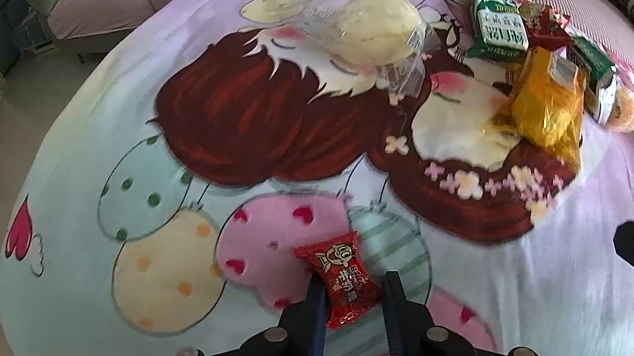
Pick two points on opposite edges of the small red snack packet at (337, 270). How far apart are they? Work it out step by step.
Actual span ≈ 3.5 cm
Edges: (325, 241), (357, 319)
Span in the image = √((357 - 325)² + (319 - 241)²) = 84 px
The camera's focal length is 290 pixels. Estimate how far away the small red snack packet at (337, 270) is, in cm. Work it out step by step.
Depth = focal length × actual span / span in the image = 290 × 3.5 / 84 = 12.1 cm
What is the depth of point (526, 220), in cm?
13.8
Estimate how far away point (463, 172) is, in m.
0.147
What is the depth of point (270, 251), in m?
0.122
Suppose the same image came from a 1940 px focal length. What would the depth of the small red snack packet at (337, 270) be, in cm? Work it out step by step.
Depth = focal length × actual span / span in the image = 1940 × 3.5 / 84 = 80.8 cm
